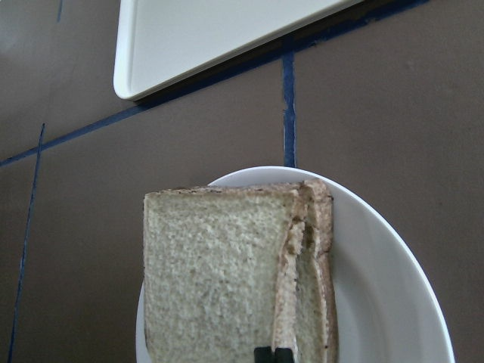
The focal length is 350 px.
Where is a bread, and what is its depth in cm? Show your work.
Position in the image: (224, 246)
Opposite edges: (144, 272), (321, 272)
Size in pixels = 321 − 144 = 177 px
Physical size ≈ 9.2 cm
Depth = focal length × physical size / size in pixels = 350 × 9.2 / 177 = 18.2 cm
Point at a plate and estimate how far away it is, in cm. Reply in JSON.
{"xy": [390, 318], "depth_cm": 16.6}
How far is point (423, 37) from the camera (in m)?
0.21
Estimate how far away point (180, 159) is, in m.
0.32
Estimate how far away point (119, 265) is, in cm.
33.9
